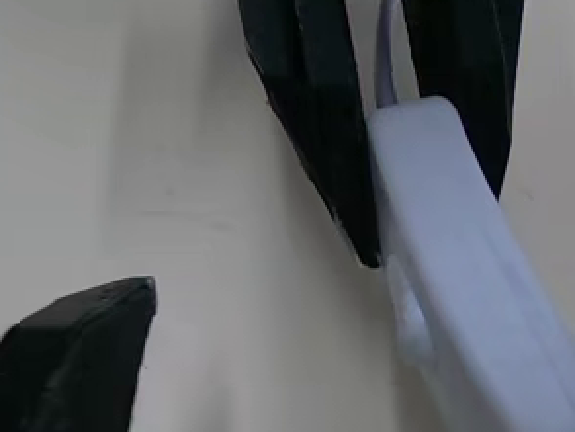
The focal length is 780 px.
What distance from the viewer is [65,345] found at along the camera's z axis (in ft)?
0.248

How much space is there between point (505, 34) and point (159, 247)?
93 millimetres

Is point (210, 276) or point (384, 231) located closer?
point (384, 231)

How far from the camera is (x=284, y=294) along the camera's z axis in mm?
172

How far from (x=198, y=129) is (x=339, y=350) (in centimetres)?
6.6

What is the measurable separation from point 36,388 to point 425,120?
0.063m

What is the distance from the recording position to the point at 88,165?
0.186 metres

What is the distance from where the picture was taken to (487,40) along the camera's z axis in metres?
0.116

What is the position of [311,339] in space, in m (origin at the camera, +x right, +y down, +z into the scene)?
(0.005, 0.027, 0.167)

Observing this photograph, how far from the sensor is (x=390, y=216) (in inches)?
4.04

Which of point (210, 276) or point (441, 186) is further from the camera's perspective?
point (210, 276)

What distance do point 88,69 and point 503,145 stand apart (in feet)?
0.393

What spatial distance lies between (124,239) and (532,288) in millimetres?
109

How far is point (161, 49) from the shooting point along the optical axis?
0.666 feet

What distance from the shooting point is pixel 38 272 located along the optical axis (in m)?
0.172

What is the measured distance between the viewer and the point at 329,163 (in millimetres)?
110

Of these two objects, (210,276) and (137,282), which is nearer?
(137,282)

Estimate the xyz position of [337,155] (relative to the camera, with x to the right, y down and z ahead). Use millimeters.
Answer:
(7, -9, 110)

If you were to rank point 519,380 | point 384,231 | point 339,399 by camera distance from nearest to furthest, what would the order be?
point 519,380 → point 384,231 → point 339,399

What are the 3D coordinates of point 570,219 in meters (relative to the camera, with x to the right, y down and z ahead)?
(0.068, 0.001, 0.183)

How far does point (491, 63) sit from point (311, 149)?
31 mm

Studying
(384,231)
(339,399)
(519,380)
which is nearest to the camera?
(519,380)

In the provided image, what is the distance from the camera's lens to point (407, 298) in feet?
0.324
